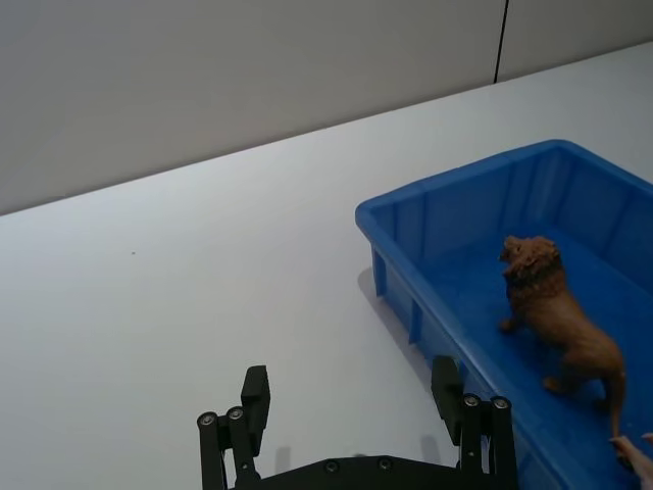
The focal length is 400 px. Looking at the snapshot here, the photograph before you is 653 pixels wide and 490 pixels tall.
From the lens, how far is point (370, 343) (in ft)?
0.89

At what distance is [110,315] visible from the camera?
11.93 inches

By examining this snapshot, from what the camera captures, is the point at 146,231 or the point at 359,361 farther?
the point at 146,231

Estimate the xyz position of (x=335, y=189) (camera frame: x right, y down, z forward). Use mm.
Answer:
(7, -49, 399)

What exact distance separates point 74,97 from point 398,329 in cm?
37.9

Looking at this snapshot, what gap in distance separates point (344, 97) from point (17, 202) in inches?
15.15

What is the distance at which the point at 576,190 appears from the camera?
0.29 m

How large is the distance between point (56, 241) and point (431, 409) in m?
0.36

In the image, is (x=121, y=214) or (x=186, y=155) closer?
(x=121, y=214)

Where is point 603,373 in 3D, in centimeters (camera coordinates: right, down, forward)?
(13.3, 6.5, 19.3)

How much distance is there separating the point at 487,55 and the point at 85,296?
0.54 m

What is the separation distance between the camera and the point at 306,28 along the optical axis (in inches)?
17.09

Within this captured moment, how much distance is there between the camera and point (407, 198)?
0.26m

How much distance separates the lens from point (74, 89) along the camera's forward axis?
389 mm

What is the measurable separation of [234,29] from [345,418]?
0.38 metres

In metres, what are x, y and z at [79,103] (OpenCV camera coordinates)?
(-0.249, -0.135, 0.398)

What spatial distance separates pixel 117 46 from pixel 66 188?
0.540 feet

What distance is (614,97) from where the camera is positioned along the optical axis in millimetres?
496

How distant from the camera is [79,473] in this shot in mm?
224

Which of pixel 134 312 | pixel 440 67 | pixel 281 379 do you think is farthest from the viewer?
pixel 440 67

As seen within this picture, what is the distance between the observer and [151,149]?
0.45m

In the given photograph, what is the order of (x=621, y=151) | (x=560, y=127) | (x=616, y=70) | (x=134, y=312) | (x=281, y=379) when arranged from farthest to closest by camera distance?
(x=616, y=70)
(x=560, y=127)
(x=621, y=151)
(x=134, y=312)
(x=281, y=379)
